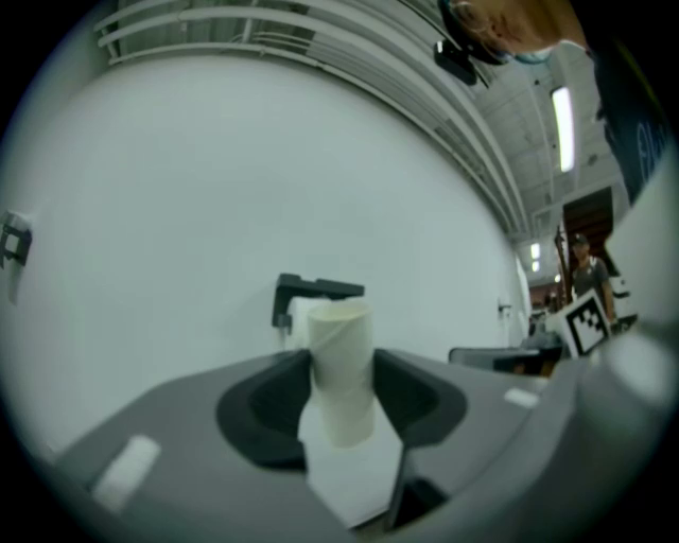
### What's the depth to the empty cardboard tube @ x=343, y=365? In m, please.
0.089 metres

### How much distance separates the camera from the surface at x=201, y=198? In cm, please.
27.6 centimetres

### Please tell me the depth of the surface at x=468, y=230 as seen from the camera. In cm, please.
97.8 centimetres

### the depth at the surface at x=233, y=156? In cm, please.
32.8 centimetres

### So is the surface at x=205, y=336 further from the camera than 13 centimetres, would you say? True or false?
True

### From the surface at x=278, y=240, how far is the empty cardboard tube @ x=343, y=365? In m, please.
0.321 metres

